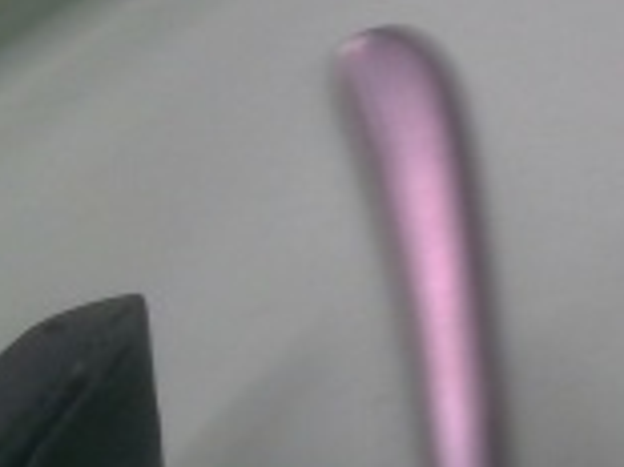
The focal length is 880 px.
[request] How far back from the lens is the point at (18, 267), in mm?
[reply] ~136 millimetres
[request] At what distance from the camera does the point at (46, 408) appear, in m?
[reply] ~0.073 metres
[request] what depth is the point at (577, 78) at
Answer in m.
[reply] ~0.146 metres
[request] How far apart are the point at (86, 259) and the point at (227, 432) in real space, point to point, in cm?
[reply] ~3.4 centimetres
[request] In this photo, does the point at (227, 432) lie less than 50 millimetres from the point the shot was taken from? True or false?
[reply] false
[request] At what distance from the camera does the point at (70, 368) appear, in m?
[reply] ~0.079 metres
